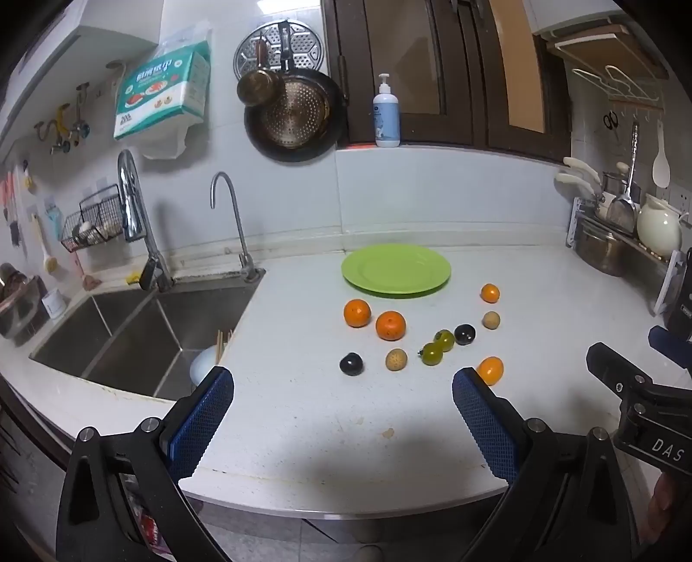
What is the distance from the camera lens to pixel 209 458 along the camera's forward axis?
0.215 meters

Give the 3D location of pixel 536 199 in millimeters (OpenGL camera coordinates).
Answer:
(544, 263, -566)

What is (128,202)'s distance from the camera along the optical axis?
1.112 feet

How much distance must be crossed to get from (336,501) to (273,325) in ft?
0.938

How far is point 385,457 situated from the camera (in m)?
0.217

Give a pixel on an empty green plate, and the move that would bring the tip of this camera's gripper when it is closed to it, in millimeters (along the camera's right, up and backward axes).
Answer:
[396, 268], offset (110, 85, -407)

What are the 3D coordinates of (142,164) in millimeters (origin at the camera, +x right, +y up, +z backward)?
(-557, 358, -517)

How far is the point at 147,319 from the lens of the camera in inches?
21.76

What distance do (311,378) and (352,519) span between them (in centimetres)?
17.8

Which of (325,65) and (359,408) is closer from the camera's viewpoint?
(359,408)

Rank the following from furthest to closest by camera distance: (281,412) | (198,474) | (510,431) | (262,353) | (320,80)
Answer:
(320,80), (262,353), (281,412), (198,474), (510,431)

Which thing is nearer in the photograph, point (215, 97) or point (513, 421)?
point (513, 421)

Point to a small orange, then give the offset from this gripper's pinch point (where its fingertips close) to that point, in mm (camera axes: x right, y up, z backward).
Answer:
(490,293), offset (251, 34, -273)

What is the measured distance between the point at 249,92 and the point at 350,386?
536 millimetres

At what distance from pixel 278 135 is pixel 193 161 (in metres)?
0.243

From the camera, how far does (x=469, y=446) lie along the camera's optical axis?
211 millimetres

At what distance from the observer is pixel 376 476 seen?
20.0 cm

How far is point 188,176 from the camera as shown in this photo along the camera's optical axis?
551mm

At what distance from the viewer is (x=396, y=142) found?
1.761ft

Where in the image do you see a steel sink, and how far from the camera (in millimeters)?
(130, 337), 487 millimeters
